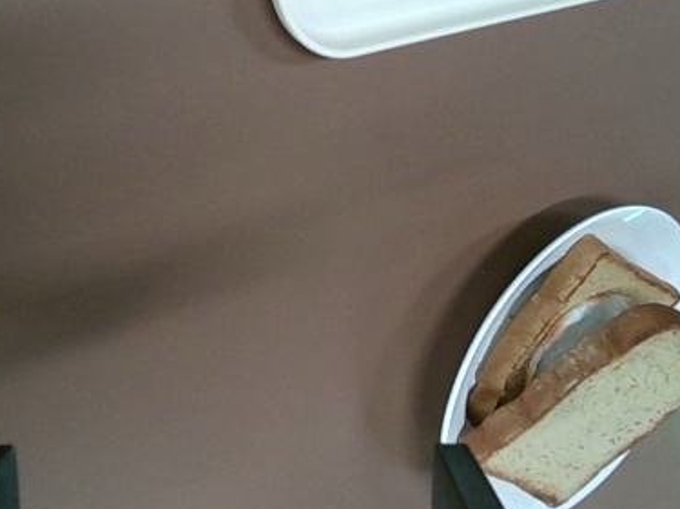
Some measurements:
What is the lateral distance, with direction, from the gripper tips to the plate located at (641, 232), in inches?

right: 9.1 inches

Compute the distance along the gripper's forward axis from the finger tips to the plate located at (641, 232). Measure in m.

about 0.257 meters

